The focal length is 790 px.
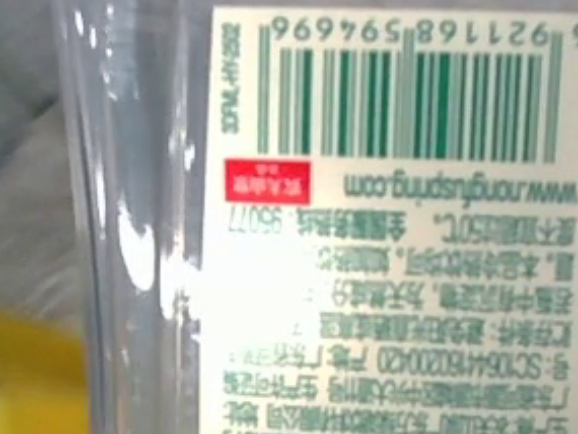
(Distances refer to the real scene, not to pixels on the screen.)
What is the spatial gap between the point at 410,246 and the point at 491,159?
0.01 m

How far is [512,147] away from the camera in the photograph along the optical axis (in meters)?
0.07

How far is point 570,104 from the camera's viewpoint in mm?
76

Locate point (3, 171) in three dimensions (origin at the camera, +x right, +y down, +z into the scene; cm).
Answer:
(-32.6, -5.0, 95.5)

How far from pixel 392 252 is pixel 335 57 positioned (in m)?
0.02

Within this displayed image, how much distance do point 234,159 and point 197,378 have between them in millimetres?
23

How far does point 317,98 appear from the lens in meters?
0.08

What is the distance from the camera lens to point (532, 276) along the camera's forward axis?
0.242ft

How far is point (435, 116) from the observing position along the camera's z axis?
7.7cm

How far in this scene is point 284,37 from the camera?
0.08 metres

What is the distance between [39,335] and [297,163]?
267 mm

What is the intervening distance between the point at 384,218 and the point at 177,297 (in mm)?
23

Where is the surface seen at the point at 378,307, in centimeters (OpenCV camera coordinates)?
(0.9, 0.9, 7.6)

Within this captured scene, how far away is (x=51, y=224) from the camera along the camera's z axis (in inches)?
33.73

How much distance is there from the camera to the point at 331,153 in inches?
3.09

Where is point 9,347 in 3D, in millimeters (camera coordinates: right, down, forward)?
(-108, 51, 315)

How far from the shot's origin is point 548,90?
76 mm
